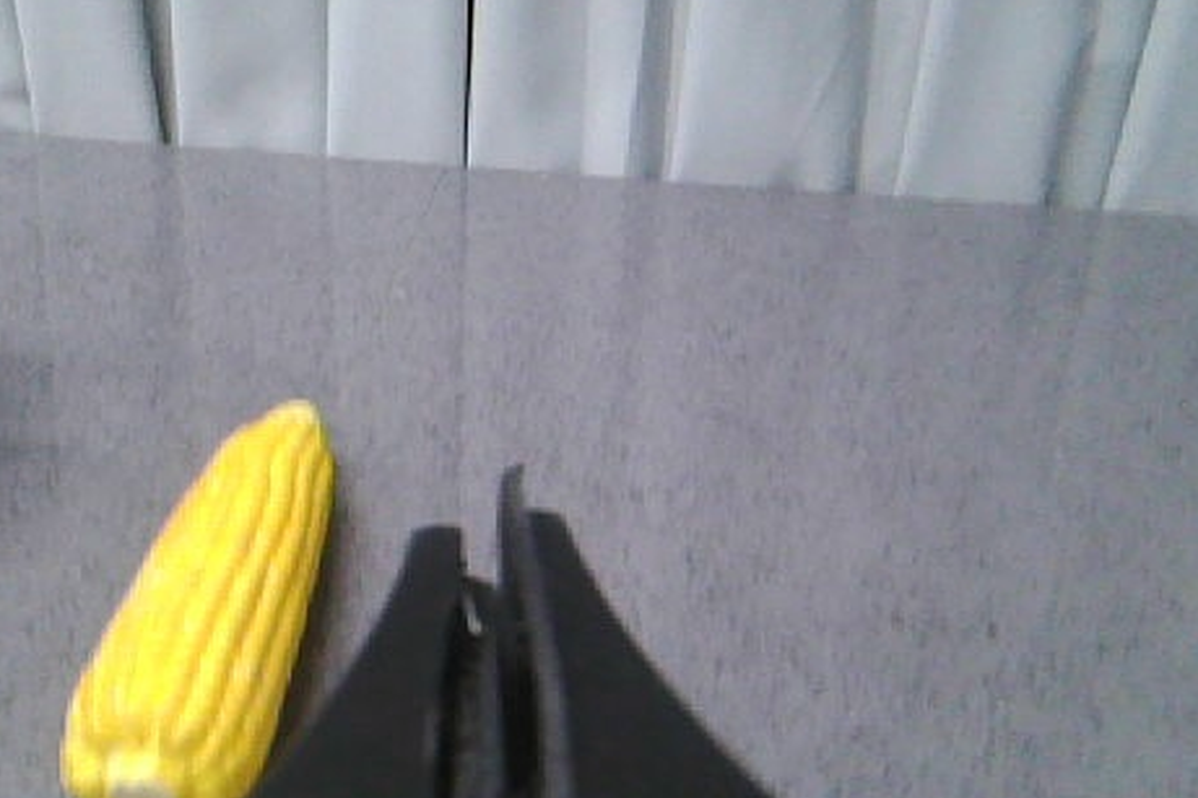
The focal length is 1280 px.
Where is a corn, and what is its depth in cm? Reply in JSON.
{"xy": [178, 700], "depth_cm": 30.9}
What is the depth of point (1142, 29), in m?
0.740
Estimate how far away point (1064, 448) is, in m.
0.514
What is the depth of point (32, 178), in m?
0.759
